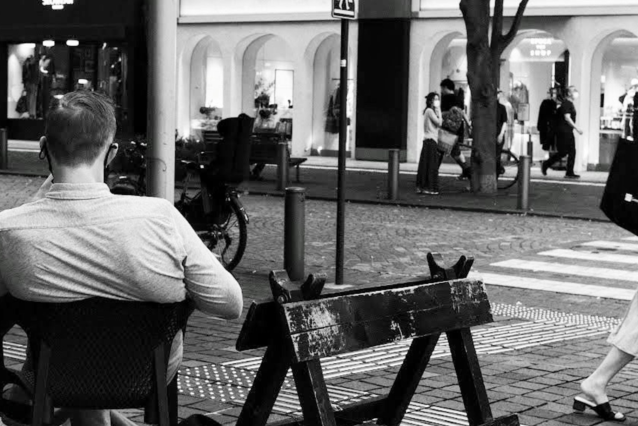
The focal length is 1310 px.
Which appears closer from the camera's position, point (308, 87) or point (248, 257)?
point (248, 257)

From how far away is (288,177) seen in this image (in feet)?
79.1

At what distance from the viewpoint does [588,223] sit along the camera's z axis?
57.7ft

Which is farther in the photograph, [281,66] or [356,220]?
[281,66]

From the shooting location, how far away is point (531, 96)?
29182 millimetres

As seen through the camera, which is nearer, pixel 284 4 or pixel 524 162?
pixel 524 162

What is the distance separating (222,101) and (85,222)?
3019 centimetres

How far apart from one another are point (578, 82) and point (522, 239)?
13033mm

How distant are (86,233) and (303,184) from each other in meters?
19.5

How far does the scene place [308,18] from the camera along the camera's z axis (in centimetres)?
3184

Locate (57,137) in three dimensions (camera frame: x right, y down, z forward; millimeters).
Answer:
(-838, -241, 4211)

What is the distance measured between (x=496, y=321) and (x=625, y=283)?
2658mm

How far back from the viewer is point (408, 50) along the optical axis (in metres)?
30.1

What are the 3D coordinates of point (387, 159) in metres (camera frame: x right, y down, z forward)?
(1.44, -1.13, 27.75)

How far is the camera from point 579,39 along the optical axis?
90.9 ft

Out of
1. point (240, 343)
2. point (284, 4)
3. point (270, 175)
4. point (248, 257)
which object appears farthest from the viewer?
point (284, 4)

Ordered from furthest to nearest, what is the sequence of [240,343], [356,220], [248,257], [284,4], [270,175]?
[284,4] → [270,175] → [356,220] → [248,257] → [240,343]

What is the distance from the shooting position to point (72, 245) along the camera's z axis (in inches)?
160

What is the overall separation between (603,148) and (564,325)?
1865cm

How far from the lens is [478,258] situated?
45.1ft

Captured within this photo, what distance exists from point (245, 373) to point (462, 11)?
14.8 m

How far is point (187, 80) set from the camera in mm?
34941

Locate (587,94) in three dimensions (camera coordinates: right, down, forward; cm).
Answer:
(569, -250, 2776)
